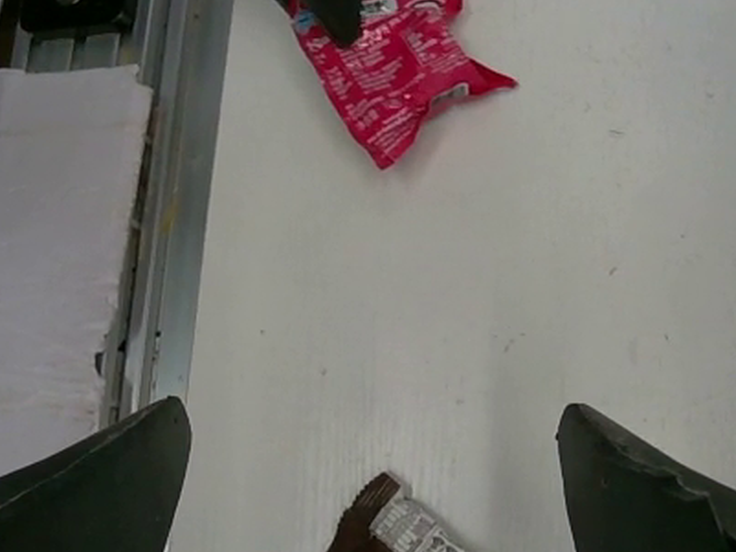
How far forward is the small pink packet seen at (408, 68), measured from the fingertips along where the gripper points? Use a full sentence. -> In the pointing direction, the distance still to close between the jaws and the small pink packet seen at (408, 68) is 9.2 in.
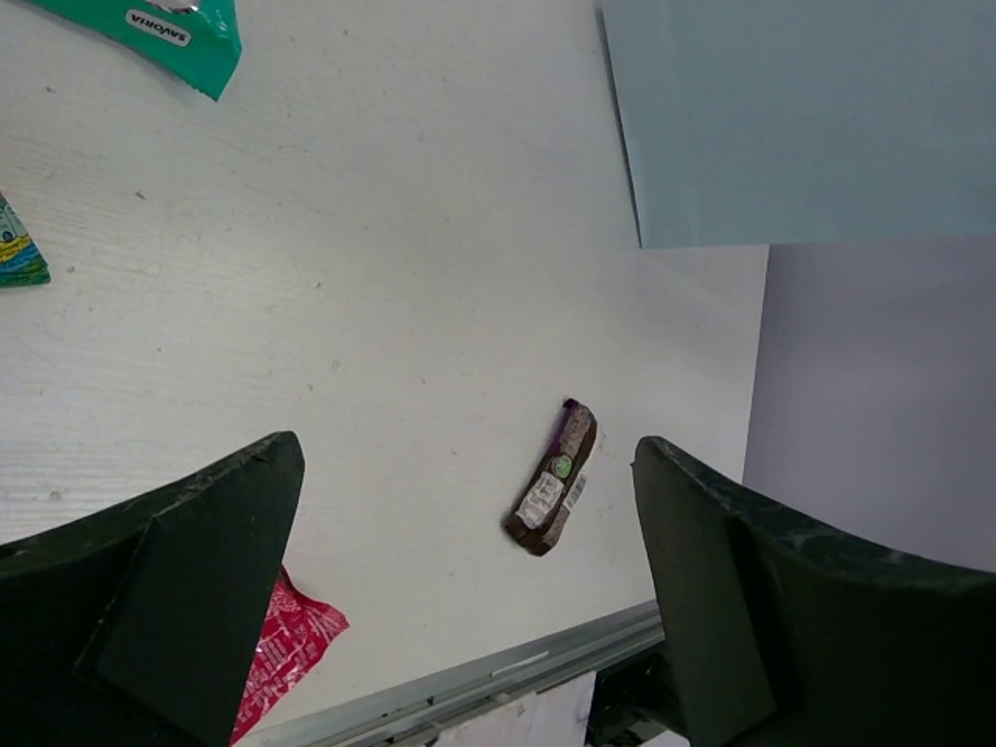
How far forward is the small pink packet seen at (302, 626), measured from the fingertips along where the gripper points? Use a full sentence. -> In the pointing direction, the distance still to close between the jaws and the small pink packet seen at (302, 626) is 0.7 in.
